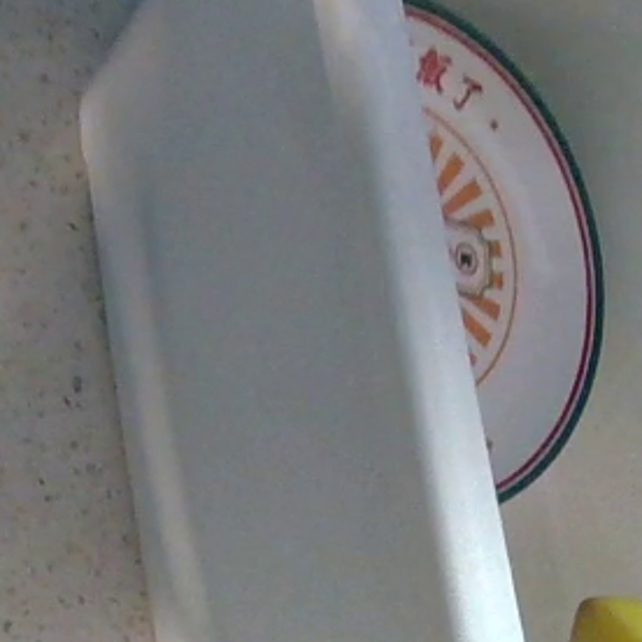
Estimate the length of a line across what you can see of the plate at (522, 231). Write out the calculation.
Real size ≈ 15.2 cm
Opposite edges: (484, 39), (561, 448)
Apparent size = sqrt((561 - 484)^2 + (448 - 39)^2) = 416 px
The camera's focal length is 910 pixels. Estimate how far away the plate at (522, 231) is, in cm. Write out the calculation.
Distance from the camera = focal length * real size / apparent size = 910 * 15.2 / 416 = 33.2 cm
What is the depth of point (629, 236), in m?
0.346
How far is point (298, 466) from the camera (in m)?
0.182
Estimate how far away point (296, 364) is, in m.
0.180
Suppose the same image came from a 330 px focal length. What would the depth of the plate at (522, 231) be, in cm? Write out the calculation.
Distance from the camera = focal length * real size / apparent size = 330 * 15.2 / 416 = 12.1 cm
